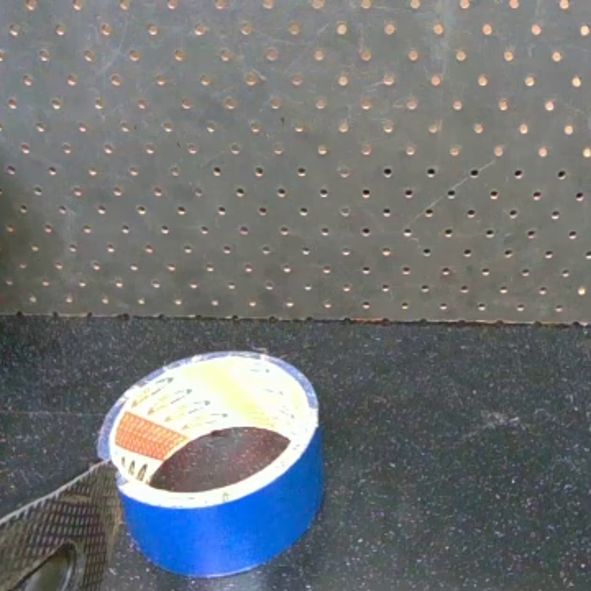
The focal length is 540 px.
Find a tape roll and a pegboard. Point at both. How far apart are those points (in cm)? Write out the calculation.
Tape roll: at (224, 514), depth ≈ 20.2 cm
Pegboard: at (514, 161), depth ≈ 31.4 cm
Gap across the image ≈ 21.4 cm
Depth gap = 31.4 - 20.2 = 11.2 cm
Straight-line distance = sqrt(gap across the image^2 + depth gap^2) = sqrt(21.4^2 + 11.2^2) = 24.2 cm
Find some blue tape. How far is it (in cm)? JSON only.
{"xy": [201, 539], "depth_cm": 20.8}
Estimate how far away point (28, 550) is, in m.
0.072
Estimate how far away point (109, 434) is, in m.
0.223
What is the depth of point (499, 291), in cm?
35.4
